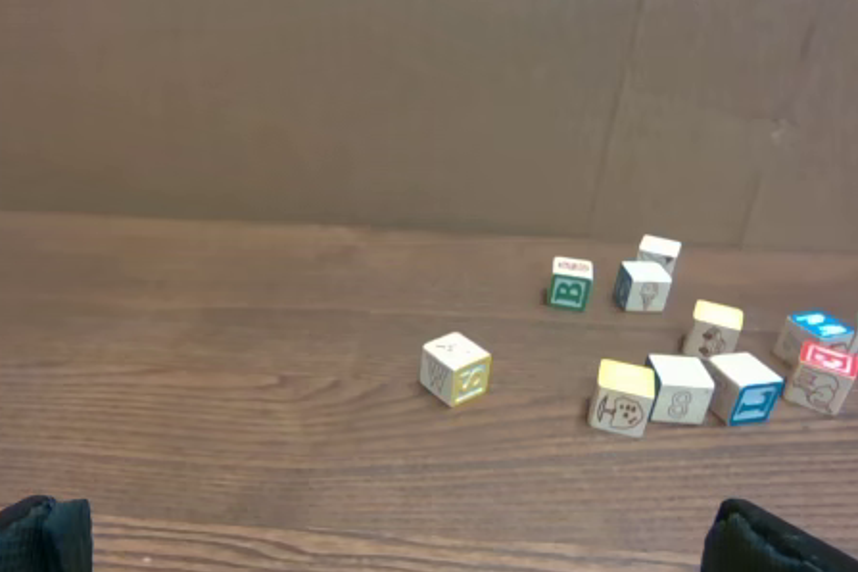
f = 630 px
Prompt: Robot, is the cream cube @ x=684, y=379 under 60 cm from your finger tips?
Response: yes

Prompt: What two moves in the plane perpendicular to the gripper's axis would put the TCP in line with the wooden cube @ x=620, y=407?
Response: right by 14.3 cm, down by 13.4 cm

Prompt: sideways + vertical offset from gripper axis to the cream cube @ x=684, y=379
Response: right by 18.2 cm, down by 12.3 cm

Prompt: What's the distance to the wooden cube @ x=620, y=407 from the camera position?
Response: 35.7 cm

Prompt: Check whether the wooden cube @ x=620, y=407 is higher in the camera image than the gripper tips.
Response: yes

